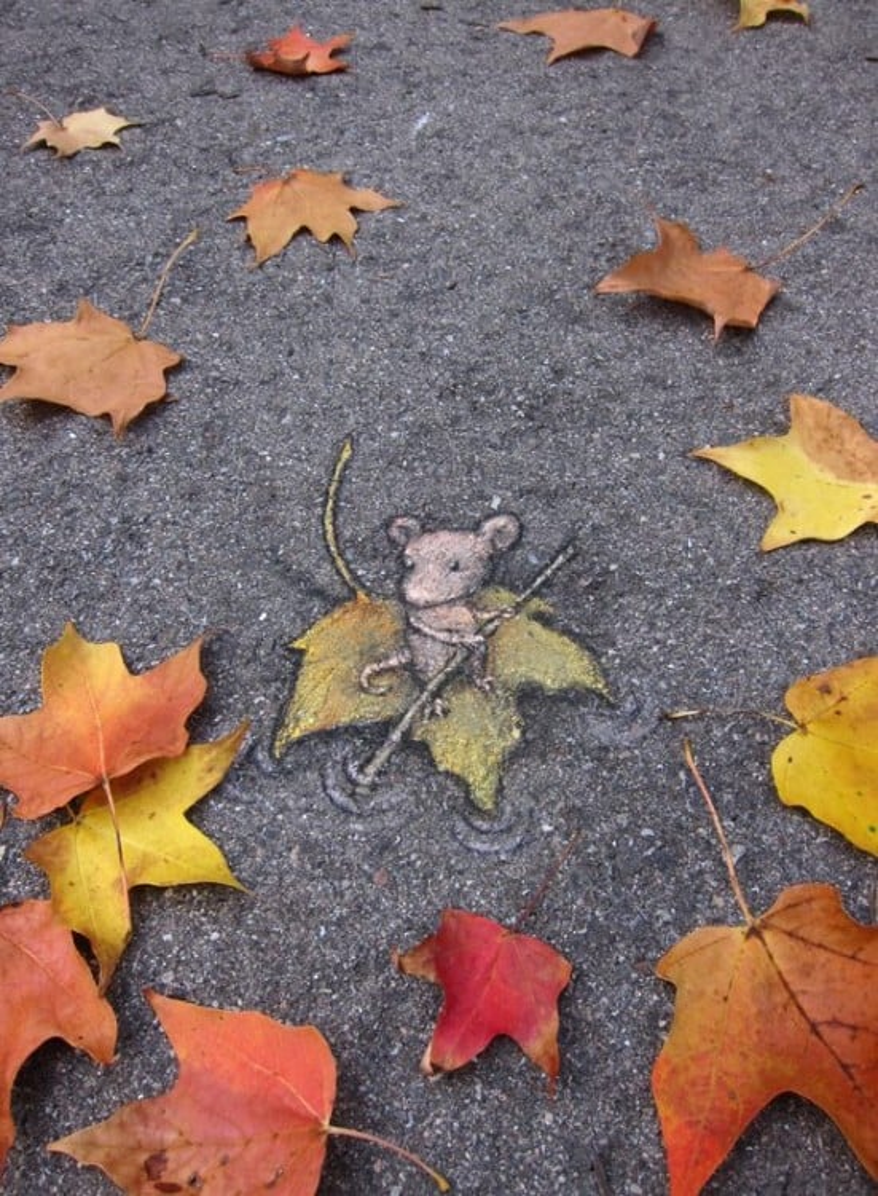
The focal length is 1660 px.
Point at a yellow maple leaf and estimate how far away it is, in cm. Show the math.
Pixel: (141, 845)
Opposite edges: (64, 922), (246, 724)
Size in the image = sqrt((246 - 64)^2 + (922 - 724)^2) = 269 px
Actual size ≈ 8.8 cm
Distance from the camera = focal length * actual size / size in the image = 1660 * 8.8 / 269 = 54.3 cm
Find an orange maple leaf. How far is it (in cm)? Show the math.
Pixel: (695, 278)
Opposite edges: (628, 260), (770, 299)
Size in the image = sqrt((770 - 628)^2 + (299 - 260)^2) = 147 px
Actual size ≈ 6.3 cm
Distance from the camera = focal length * actual size / size in the image = 1660 * 6.3 / 147 = 71.1 cm
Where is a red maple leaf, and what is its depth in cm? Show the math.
Pixel: (489, 991)
Opposite edges: (431, 936), (560, 1056)
Size in the image = sqrt((560 - 431)^2 + (1056 - 936)^2) = 176 px
Actual size ≈ 5.5 cm
Distance from the camera = focal length * actual size / size in the image = 1660 * 5.5 / 176 = 51.9 cm
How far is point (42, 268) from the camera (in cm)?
76.6
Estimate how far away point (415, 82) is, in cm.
87.1
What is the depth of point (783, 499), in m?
0.631
